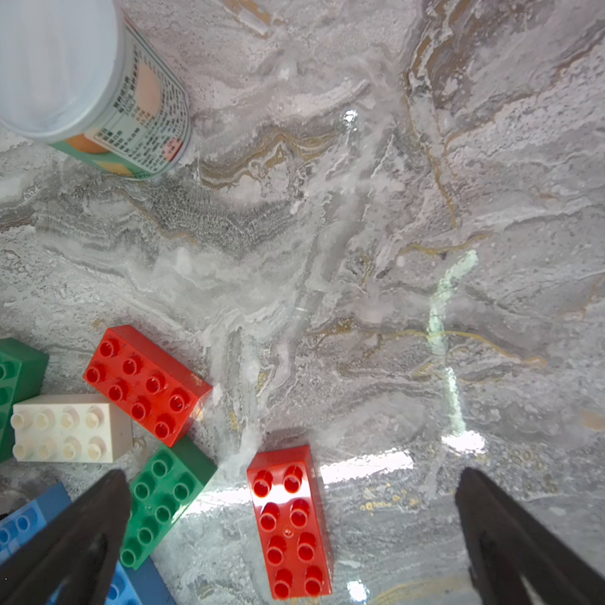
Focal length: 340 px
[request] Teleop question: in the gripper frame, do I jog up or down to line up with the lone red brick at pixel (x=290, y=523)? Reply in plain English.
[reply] In the gripper's frame, pointing straight at the lone red brick at pixel (x=290, y=523) requires the gripper to move down.
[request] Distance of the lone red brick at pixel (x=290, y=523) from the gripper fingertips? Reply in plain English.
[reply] The straight-line distance between the gripper tips and the lone red brick at pixel (x=290, y=523) is 9 centimetres.
